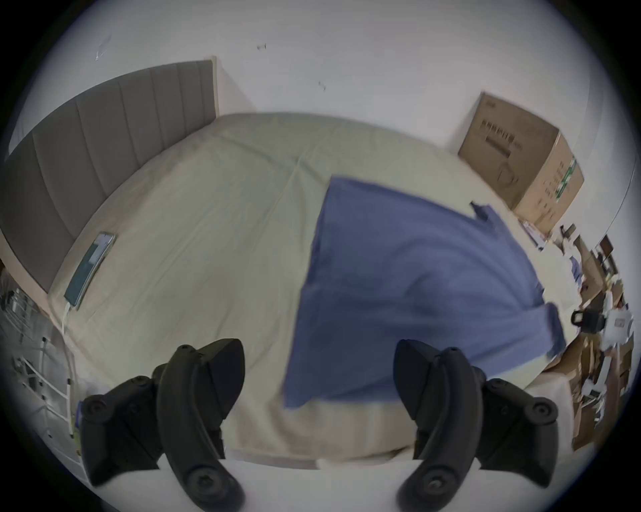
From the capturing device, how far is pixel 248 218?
0.279 meters

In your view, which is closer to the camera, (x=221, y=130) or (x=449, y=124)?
(x=221, y=130)

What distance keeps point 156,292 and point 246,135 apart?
567 mm

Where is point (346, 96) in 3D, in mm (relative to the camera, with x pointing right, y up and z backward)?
(133, 842, -756)

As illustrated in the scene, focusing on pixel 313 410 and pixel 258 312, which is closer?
pixel 313 410

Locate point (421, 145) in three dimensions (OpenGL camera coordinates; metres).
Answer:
(0.494, 0.548, -0.747)

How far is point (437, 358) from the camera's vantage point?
0.223ft

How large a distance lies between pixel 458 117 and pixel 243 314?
139.1 cm

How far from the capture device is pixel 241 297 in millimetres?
202

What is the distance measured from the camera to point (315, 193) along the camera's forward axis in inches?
13.30

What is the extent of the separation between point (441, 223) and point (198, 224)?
0.442 meters

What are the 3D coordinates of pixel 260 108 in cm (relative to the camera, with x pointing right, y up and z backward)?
(-33.3, 82.2, -80.2)

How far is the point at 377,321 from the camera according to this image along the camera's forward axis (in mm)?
201

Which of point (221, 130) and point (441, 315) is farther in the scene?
point (221, 130)

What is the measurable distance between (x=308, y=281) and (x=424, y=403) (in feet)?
0.589

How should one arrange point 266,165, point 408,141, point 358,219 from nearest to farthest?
1. point 358,219
2. point 266,165
3. point 408,141

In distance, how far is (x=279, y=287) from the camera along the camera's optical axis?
0.710 ft

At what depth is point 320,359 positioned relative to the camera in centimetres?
17.2

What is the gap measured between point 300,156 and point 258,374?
18.21 inches

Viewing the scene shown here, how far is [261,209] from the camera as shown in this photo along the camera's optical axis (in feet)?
0.969

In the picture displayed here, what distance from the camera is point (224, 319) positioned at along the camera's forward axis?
0.600ft

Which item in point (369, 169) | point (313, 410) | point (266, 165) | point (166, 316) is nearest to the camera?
point (313, 410)

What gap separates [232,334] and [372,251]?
0.207m
